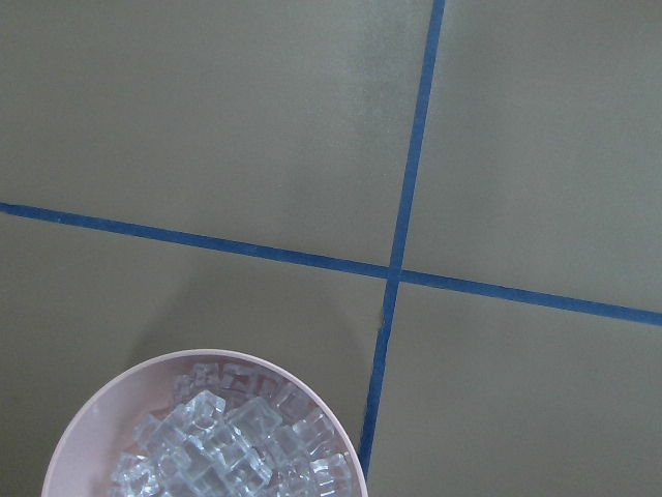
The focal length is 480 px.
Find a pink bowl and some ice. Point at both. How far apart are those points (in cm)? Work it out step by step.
Pink bowl: at (84, 460), depth: about 31.8 cm
Ice: at (253, 419), depth: about 32.9 cm
Difference across the image: about 11.4 cm
Depth difference = 32.9 - 31.8 = 1.1 cm
Distance = sqrt(difference across the image^2 + depth difference^2) = sqrt(11.4^2 + 1.1^2) = 11.5 cm
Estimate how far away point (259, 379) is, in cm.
33.3
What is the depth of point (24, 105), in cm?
42.5
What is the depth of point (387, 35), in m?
0.416
